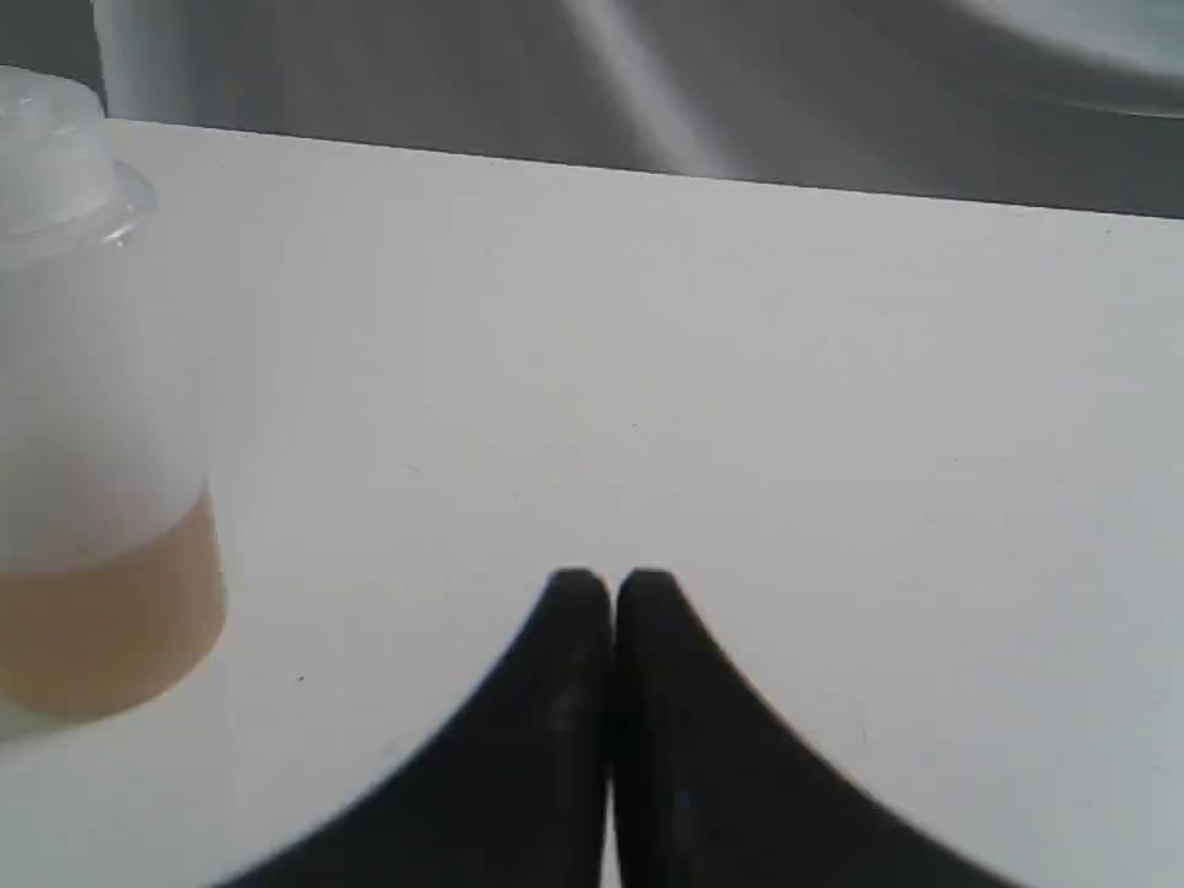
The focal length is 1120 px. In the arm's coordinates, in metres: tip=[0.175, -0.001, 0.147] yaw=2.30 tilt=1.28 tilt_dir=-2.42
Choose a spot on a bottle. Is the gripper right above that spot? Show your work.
Bottle: at (47, 407)
Spot straight below the gripper: below the image
Gap right in the image ~ -0.132 m
Gap up in the image ~ 0.135 m
Image right, in the arm's axes = (cos(yaw), sin(yaw)) = (cos(2.30), sin(2.30)) = (-0.666, 0.746)
Image up, in the arm's axes = (-sin(yaw), cos(yaw)) = (-0.746, -0.666)
Move = gap right * image right + gap up * image up = -0.132 * (-0.666, 0.746) + 0.135 * (-0.746, -0.666) = (-0.013, -0.188) m
Goal = tip + move = (0.175, -0.001) + (-0.013, -0.188) = (0.162, -0.189) m
Length of the move = sqrt((-0.013)**2 + (-0.188)**2) = 0.188 m
Lined up (within 0.02 m)? 0.188 >= 0.02, so no
